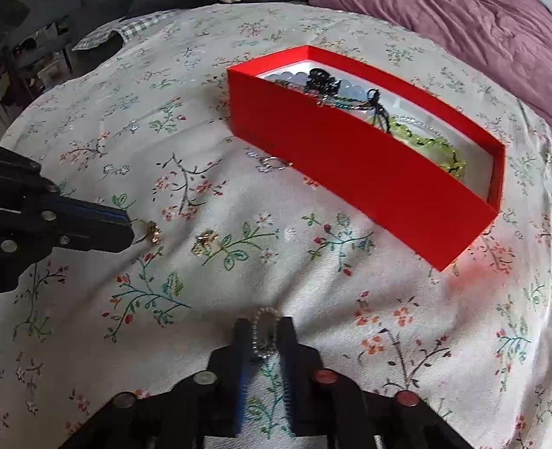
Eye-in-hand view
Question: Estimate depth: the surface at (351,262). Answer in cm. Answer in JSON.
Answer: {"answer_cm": 13.4}

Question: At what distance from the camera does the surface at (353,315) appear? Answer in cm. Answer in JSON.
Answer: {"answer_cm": 11.6}

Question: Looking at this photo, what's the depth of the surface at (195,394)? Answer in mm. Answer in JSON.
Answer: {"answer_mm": 62}

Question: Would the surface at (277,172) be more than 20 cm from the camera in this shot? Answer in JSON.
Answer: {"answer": false}

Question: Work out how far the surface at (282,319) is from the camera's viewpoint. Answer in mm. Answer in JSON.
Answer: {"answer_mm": 110}

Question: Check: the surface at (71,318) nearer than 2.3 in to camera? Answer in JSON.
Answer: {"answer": false}

